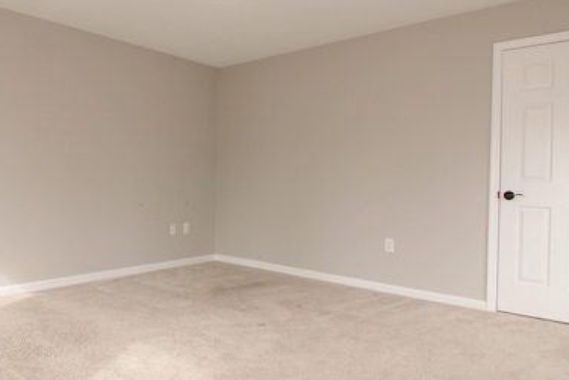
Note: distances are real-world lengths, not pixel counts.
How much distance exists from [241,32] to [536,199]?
2.75 metres

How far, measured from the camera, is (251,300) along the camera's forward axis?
391cm

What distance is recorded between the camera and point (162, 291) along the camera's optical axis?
4045 mm

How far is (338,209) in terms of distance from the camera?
4771 millimetres

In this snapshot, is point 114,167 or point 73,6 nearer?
point 73,6

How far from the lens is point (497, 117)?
3.94 m

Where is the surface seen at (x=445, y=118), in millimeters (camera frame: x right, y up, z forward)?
(1297, 585, 4186)

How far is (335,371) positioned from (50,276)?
275cm

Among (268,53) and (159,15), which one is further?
(268,53)

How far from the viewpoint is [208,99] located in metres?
5.60

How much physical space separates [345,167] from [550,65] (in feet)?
5.76

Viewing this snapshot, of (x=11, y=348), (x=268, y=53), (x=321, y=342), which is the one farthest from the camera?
(x=268, y=53)

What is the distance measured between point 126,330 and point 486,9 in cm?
361

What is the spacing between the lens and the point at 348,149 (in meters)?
4.72

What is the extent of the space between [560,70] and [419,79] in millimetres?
986

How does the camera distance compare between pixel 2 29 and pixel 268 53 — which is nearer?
pixel 2 29

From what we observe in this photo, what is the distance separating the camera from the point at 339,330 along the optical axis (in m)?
3.23

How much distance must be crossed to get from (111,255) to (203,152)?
5.57ft

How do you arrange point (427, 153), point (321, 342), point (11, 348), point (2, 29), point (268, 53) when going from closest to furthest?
1. point (11, 348)
2. point (321, 342)
3. point (2, 29)
4. point (427, 153)
5. point (268, 53)

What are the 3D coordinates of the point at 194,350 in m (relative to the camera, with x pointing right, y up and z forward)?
(-0.53, -0.93, 2.68)

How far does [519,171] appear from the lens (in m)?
3.88

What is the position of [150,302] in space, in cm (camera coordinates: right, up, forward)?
(-109, -91, 369)

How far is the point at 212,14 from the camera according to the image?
3887mm
